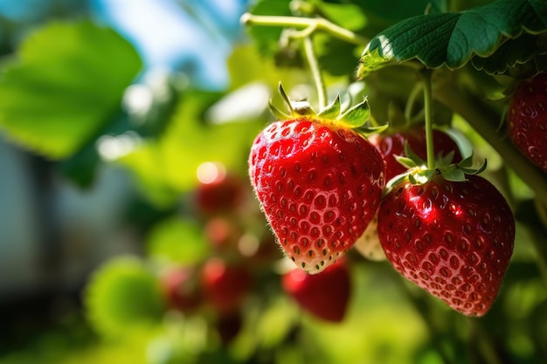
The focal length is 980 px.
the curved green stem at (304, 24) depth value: 26.8 centimetres
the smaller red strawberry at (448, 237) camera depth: 24.7 centimetres
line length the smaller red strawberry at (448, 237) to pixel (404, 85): 6.3 centimetres
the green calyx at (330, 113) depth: 26.0 centimetres
